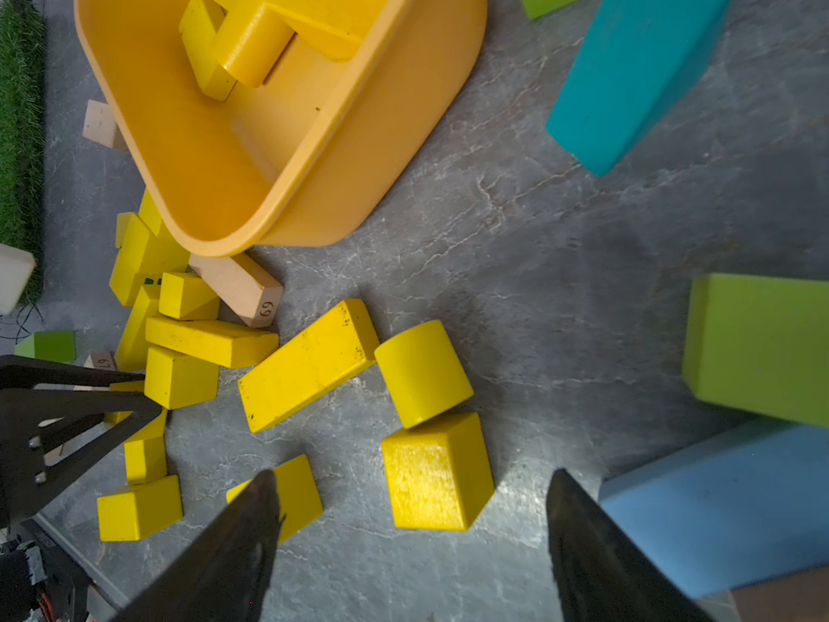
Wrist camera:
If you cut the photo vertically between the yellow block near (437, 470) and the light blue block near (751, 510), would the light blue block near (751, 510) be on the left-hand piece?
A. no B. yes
A.
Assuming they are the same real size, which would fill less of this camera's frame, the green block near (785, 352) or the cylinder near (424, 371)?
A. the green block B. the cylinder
B.
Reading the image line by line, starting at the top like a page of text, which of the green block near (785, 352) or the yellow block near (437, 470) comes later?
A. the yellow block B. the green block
A.
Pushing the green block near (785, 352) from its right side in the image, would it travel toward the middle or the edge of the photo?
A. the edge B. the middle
B.
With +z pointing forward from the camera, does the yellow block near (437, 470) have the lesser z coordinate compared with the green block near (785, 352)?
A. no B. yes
A.
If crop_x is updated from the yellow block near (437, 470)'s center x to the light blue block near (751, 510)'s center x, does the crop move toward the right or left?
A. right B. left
A.
